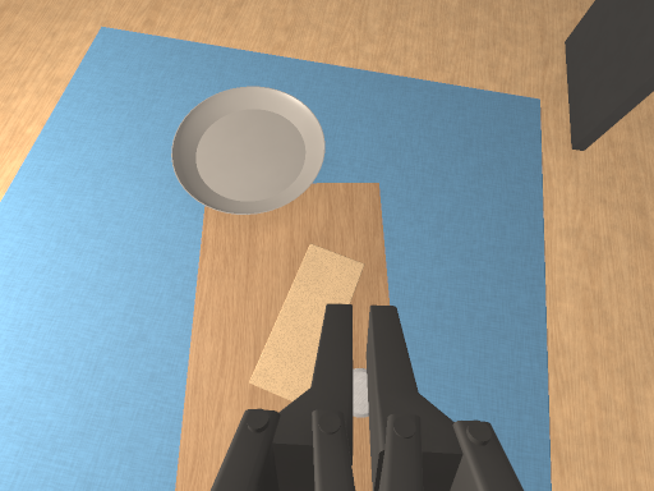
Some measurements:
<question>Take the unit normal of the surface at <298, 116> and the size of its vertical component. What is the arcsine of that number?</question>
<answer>61 degrees.</answer>
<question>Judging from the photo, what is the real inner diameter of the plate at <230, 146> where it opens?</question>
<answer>27.4 cm.</answer>
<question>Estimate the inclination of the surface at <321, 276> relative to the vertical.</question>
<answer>90 degrees.</answer>
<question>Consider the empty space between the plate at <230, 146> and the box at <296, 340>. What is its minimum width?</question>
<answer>9.3 cm.</answer>
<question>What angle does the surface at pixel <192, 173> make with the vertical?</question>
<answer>62 degrees.</answer>
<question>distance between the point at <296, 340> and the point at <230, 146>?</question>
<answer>39.1 cm.</answer>
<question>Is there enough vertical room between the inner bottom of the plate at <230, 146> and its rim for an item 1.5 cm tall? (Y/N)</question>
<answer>Y.</answer>
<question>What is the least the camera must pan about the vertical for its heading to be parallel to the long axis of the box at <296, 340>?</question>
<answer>17 degrees.</answer>
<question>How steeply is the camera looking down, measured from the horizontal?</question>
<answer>69 degrees.</answer>
